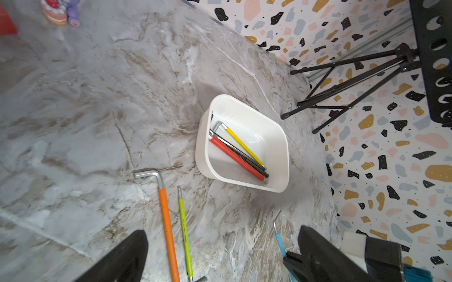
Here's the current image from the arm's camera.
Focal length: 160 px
In the gripper's forward direction, the gap from the tips to the glossy white storage box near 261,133 measures 0.341 meters.
In this image, the glossy white storage box sits on the gripper's right.
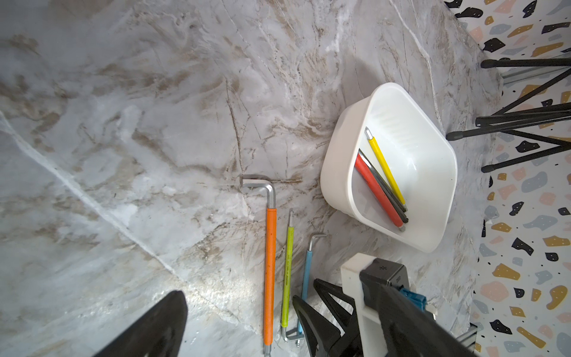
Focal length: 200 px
In the gripper's forward direction, the gap from the tips to the yellow-sleeved key near 373,144 measures 0.238 meters.
In this image, the yellow-sleeved key near 373,144 sits on the gripper's right.
